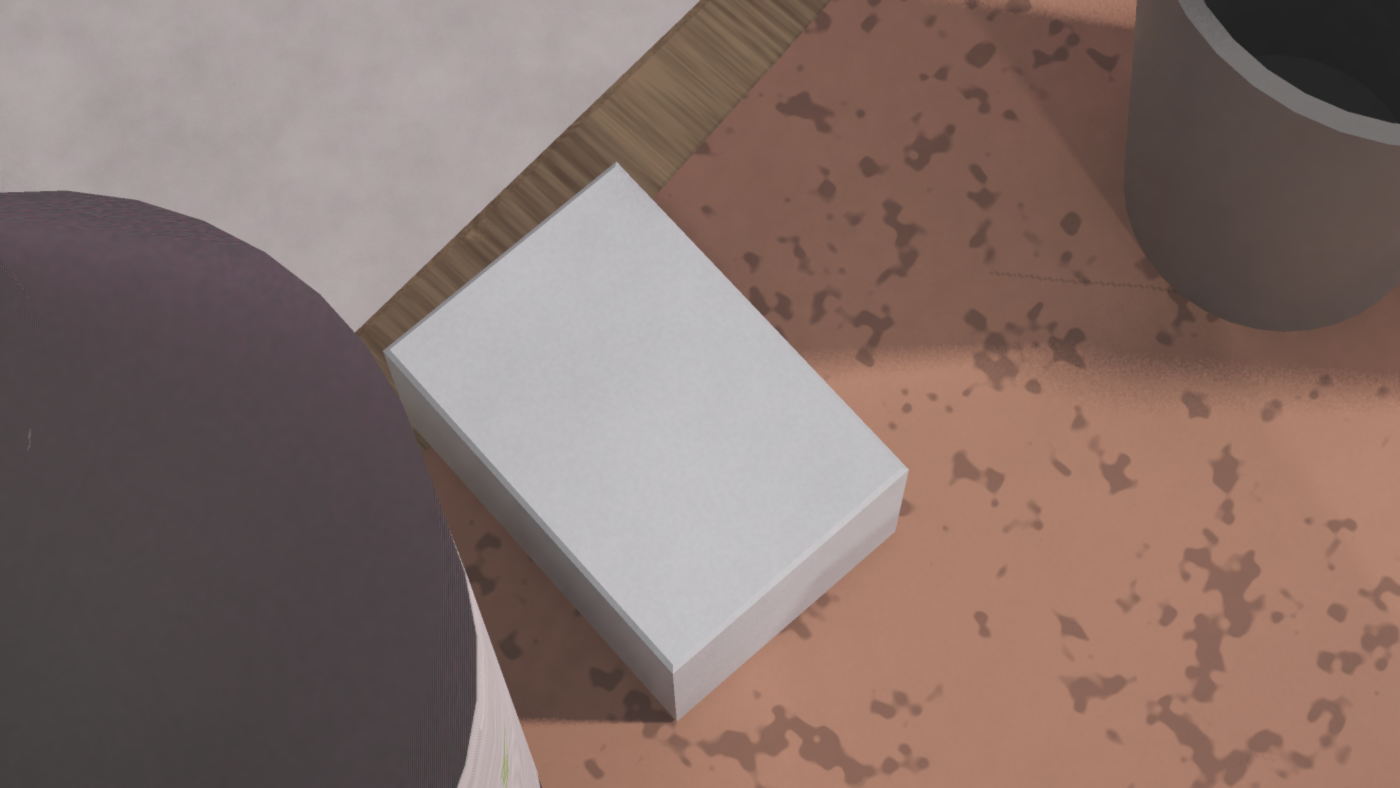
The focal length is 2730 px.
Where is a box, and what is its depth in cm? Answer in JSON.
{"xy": [647, 438], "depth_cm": 40.1}
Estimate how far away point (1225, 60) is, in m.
0.350
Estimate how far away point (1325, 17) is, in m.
0.442
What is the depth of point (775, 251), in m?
0.448
